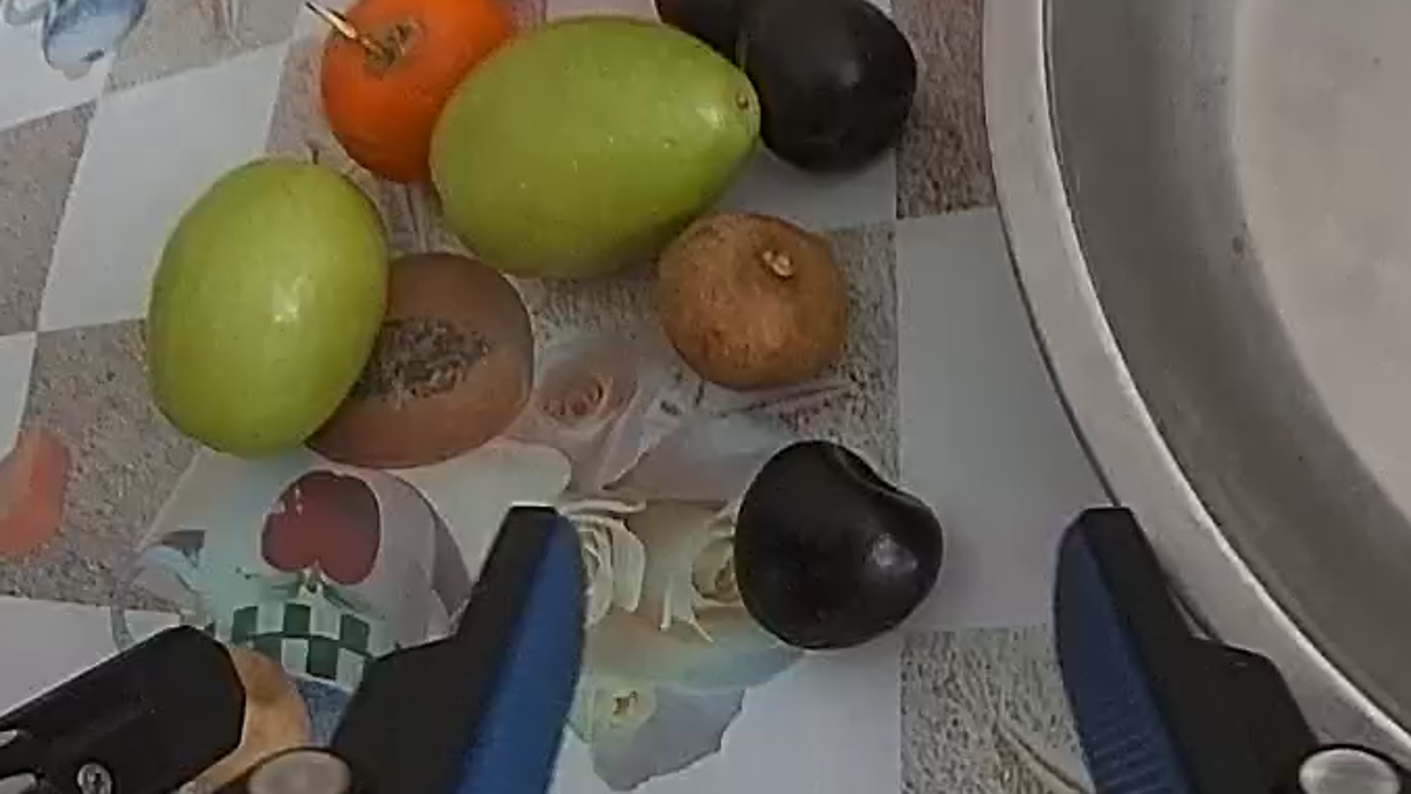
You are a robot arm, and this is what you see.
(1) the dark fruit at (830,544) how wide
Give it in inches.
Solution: Roughly 1.0 inches.
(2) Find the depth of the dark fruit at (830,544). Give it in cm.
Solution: I'd estimate 15.2 centimeters.
